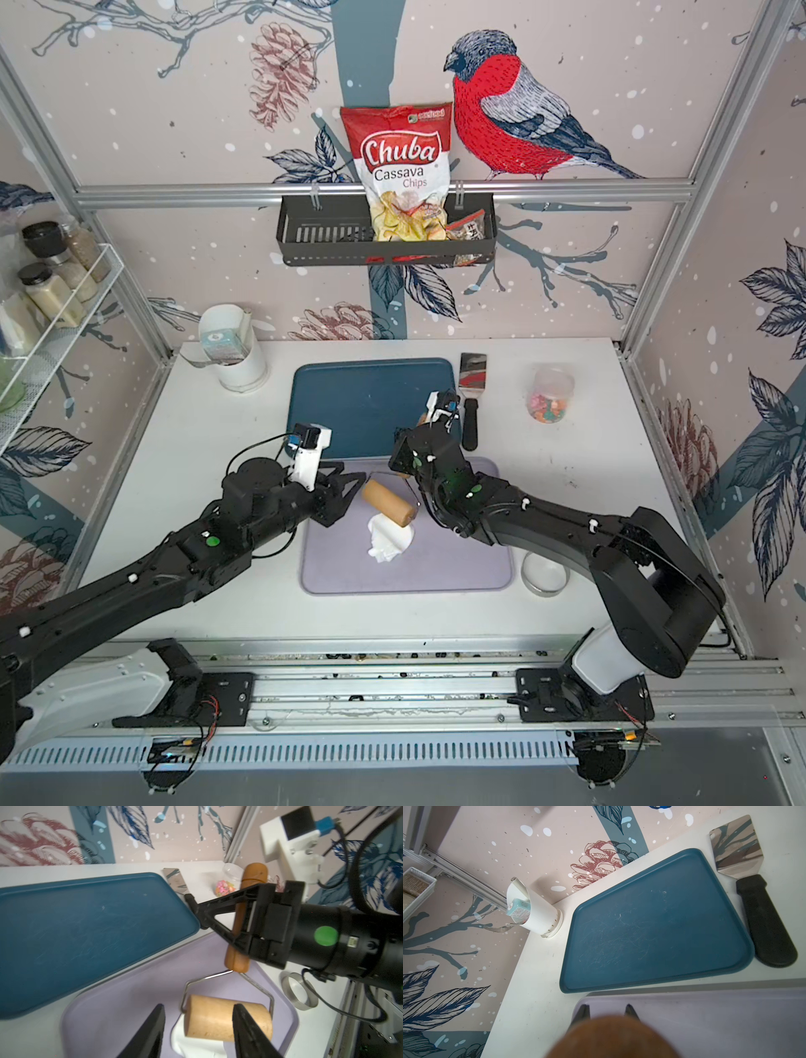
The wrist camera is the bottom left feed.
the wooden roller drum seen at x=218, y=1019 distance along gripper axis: 2.6 centimetres
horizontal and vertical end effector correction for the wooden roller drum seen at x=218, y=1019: right 1.9 centimetres and down 5.2 centimetres
